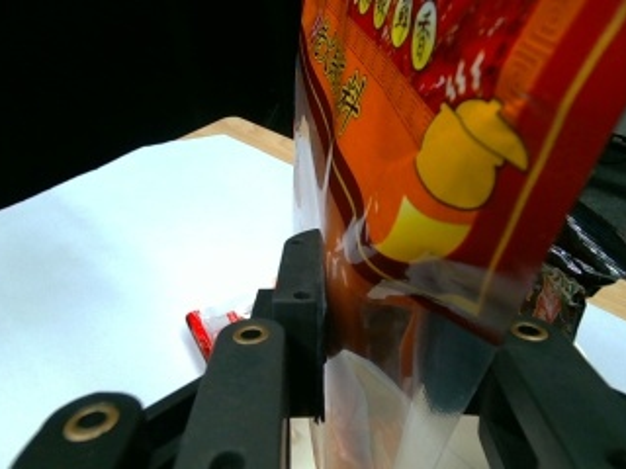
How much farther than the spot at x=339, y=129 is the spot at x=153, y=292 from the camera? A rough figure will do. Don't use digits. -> fourteen inches
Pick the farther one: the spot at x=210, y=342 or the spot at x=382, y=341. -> the spot at x=210, y=342
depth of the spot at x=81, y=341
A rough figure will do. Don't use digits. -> sixteen inches
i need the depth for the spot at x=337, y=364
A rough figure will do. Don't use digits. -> three inches
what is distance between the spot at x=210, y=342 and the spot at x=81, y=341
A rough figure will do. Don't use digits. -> five inches
